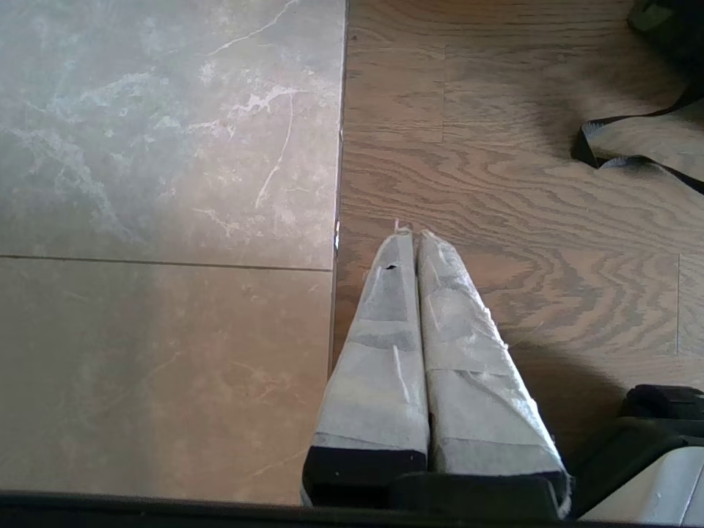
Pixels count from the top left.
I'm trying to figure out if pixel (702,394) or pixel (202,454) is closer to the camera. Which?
Pixel (702,394)

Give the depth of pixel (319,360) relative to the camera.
23.4 in

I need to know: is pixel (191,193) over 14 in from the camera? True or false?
True

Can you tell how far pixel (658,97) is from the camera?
23.3 in

